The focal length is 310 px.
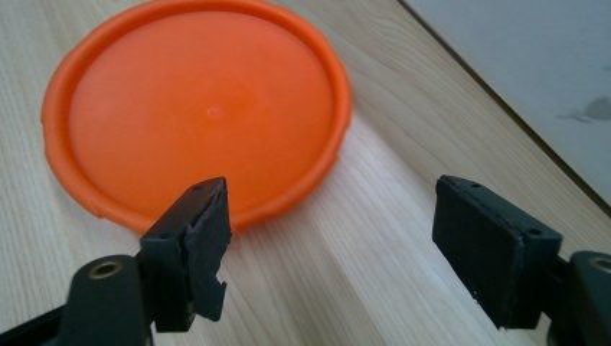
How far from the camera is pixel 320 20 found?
0.693 feet

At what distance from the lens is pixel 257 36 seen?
0.18 metres

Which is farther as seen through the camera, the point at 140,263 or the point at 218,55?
the point at 218,55

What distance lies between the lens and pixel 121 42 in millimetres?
177

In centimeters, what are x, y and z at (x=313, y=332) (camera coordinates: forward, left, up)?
(13.5, -0.4, -6.9)

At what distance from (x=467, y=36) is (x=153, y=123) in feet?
0.61

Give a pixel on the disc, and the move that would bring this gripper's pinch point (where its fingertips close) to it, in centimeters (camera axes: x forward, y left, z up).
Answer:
(202, 108), offset (5.6, 6.4, 4.1)

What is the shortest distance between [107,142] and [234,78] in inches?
2.86

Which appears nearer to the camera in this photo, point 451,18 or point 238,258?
point 238,258

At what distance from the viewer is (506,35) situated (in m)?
0.17

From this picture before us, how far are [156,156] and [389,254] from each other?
0.12 metres

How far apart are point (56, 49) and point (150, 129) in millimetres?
95

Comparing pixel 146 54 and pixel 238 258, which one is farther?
pixel 146 54

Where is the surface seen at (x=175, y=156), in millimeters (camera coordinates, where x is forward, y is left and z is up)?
(156, 65, 8)

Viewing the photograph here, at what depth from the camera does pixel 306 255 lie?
14.8cm

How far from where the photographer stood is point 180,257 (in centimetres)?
6.5

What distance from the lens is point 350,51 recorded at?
0.20 meters

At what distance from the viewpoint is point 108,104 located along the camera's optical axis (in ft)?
0.53
